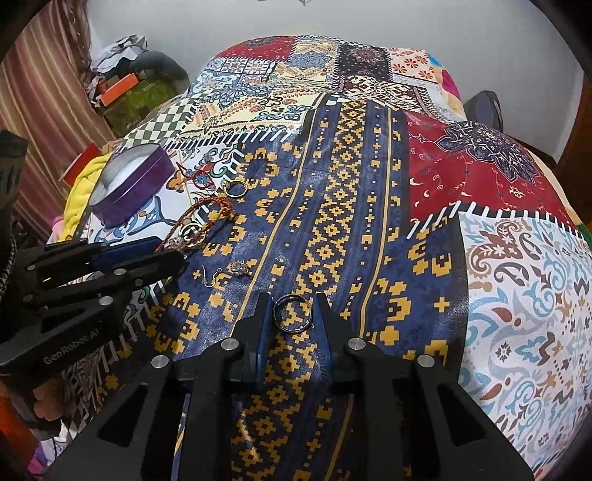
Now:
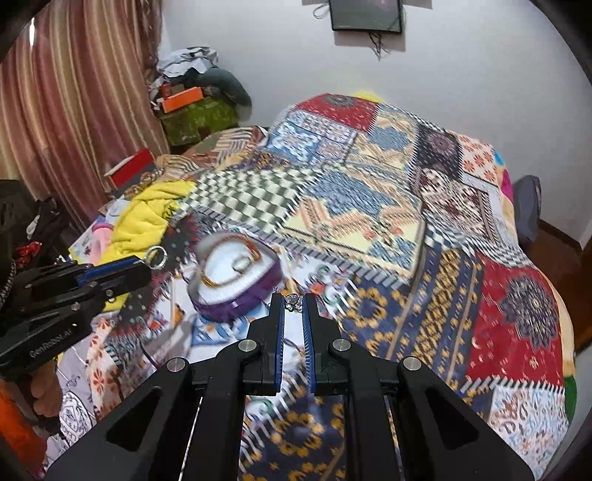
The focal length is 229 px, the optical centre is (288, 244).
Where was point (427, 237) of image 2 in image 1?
[330, 101]
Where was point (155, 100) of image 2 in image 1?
[95, 98]
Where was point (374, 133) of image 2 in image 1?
[293, 59]
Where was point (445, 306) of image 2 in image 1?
[356, 148]
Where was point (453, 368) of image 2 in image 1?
[388, 213]
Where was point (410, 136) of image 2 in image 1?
[331, 54]
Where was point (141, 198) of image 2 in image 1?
[82, 175]
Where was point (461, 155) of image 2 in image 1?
[390, 60]
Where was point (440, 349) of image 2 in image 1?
[363, 195]
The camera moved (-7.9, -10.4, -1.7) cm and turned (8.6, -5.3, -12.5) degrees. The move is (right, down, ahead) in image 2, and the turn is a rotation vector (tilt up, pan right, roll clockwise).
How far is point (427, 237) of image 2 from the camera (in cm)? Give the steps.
Same point in image 1: (330, 101)
Lens distortion: too large to triangulate
Depth ≈ 25.1 cm
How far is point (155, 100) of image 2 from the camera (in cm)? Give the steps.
Same point in image 1: (95, 98)
Lens distortion: too large to triangulate
Depth ≈ 126.6 cm
